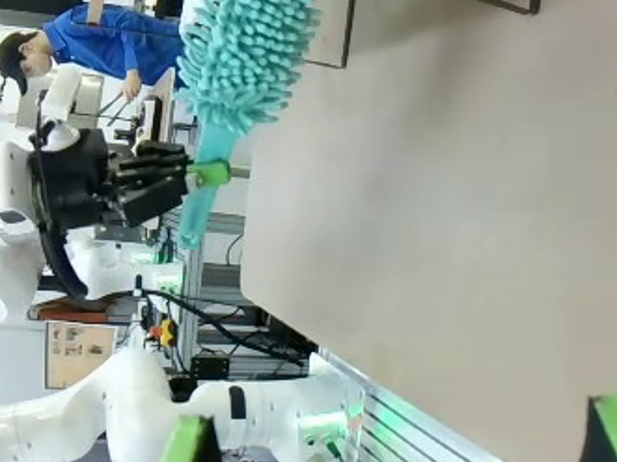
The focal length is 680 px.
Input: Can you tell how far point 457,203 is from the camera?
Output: The depth is 60.3 centimetres.
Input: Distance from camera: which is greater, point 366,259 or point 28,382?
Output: Point 28,382, it's more distant.
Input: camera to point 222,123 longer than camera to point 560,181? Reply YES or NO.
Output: YES
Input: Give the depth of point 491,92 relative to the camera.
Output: 56.7 centimetres, roughly.
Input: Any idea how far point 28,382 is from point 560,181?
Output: Somewhere around 531.4 centimetres.
